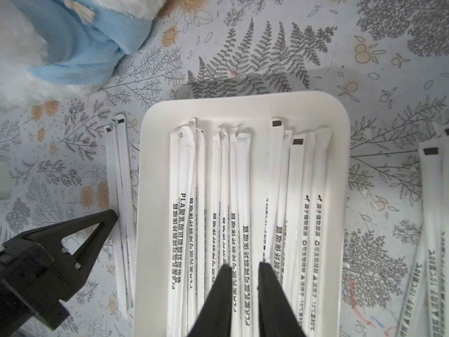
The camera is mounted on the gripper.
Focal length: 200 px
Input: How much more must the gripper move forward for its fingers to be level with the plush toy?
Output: 4.8 inches.
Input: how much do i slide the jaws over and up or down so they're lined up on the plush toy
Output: Left by 6.3 inches, up by 4.0 inches.
